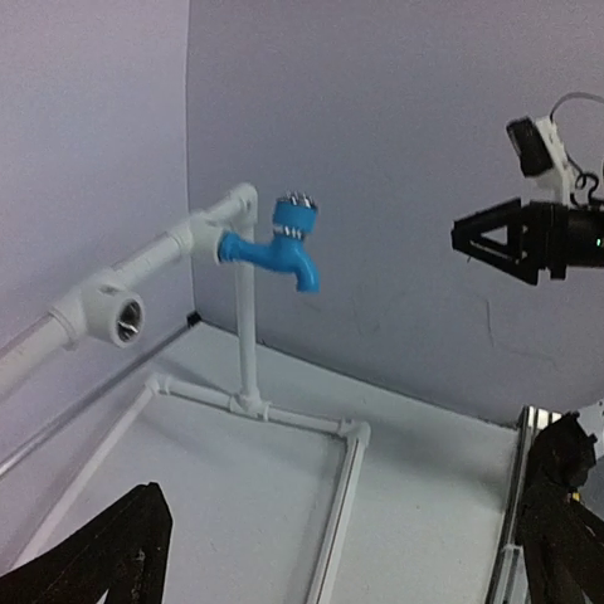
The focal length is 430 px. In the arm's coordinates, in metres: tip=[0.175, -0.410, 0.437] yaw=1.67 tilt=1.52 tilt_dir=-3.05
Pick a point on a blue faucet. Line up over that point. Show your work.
Blue faucet: at (283, 254)
Where the gripper would land: below the picture
Gap right in the picture: about -0.053 m
Gap up in the picture: about 0.279 m
Picture right, in the arm's axes = (cos(yaw), sin(yaw)) = (cos(1.67), sin(1.67)) = (-0.099, 0.995)
Picture up, in the arm's axes = (-sin(yaw), cos(yaw)) = (-0.995, -0.099)
Move = gap right * picture right + gap up * picture up = -0.053 * (-0.099, 0.995) + 0.279 * (-0.995, -0.099) = (-0.272, -0.080) m
Target = tip + move = (0.175, -0.410) + (-0.272, -0.080) = (-0.097, -0.490) m
Distance to move = sqrt((-0.272)^2 + (-0.080)^2) = 0.284 m
Lined up before the move (within 0.02 m)? 0.284 >= 0.02, so no
